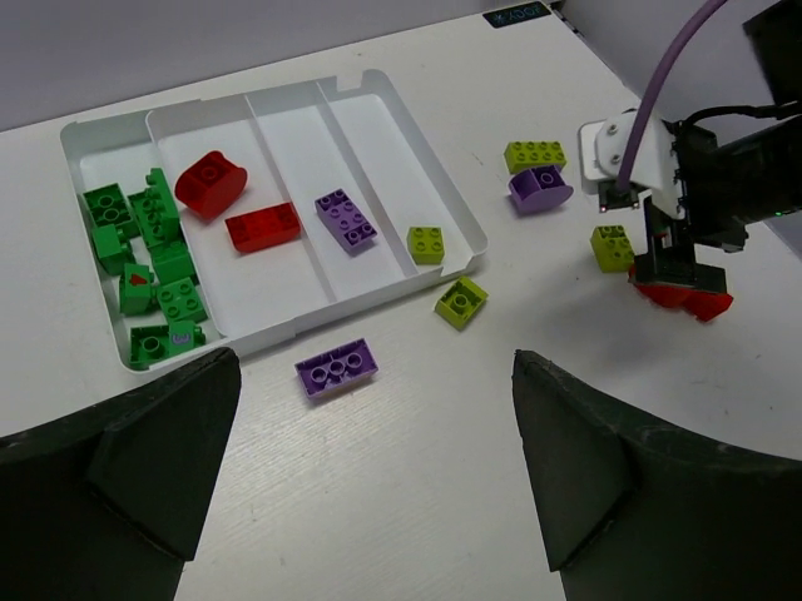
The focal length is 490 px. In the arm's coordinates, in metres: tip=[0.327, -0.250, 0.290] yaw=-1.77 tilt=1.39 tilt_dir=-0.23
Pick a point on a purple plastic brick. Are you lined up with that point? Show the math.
Purple plastic brick: at (323, 374)
Where the gripper would land if lowered straight down: (329, 492)
Error right in the image: about -0.011 m
Error up in the image: about 0.092 m
Image right, in the arm's axes = (cos(yaw), sin(yaw)) = (cos(-1.77), sin(-1.77)) = (-0.198, -0.980)
Image up, in the arm's axes = (-sin(yaw), cos(yaw)) = (0.980, -0.198)
Move = error right * image right + error up * image up = -0.011 * (-0.198, -0.980) + 0.092 * (0.980, -0.198) = (0.092, -0.007) m
New position = tip + move = (0.327, -0.250) + (0.092, -0.007) = (0.419, -0.257) m
Length of the move = sqrt(0.092^2 + (-0.007)^2) = 0.092 m
Lined up (within 0.02 m)? 0.092 >= 0.02, so no
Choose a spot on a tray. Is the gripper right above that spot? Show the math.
Tray: at (310, 138)
Where the gripper would land if lowered straight down: (329, 492)
Error right in the image: about -0.046 m
Error up in the image: about 0.364 m
Image right, in the arm's axes = (cos(yaw), sin(yaw)) = (cos(-1.77), sin(-1.77)) = (-0.198, -0.980)
Image up, in the arm's axes = (-sin(yaw), cos(yaw)) = (0.980, -0.198)
Move = error right * image right + error up * image up = -0.046 * (-0.198, -0.980) + 0.364 * (0.980, -0.198) = (0.366, -0.027) m
New position = tip + move = (0.327, -0.250) + (0.366, -0.027) = (0.693, -0.277) m
Length of the move = sqrt(0.366^2 + (-0.027)^2) = 0.367 m
Lined up (within 0.02 m)? 0.367 >= 0.02, so no
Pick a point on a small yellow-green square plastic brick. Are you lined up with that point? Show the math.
Small yellow-green square plastic brick: at (610, 244)
Where the gripper would land if lowered straight down: (329, 492)
Error right in the image: about 0.276 m
Error up in the image: about 0.248 m
Image right, in the arm's axes = (cos(yaw), sin(yaw)) = (cos(-1.77), sin(-1.77)) = (-0.198, -0.980)
Image up, in the arm's axes = (-sin(yaw), cos(yaw)) = (0.980, -0.198)
Move = error right * image right + error up * image up = 0.276 * (-0.198, -0.980) + 0.248 * (0.980, -0.198) = (0.188, -0.320) m
New position = tip + move = (0.327, -0.250) + (0.188, -0.320) = (0.515, -0.570) m
Length of the move = sqrt(0.188^2 + (-0.320)^2) = 0.371 m
Lined up (within 0.02 m)? 0.371 >= 0.02, so no
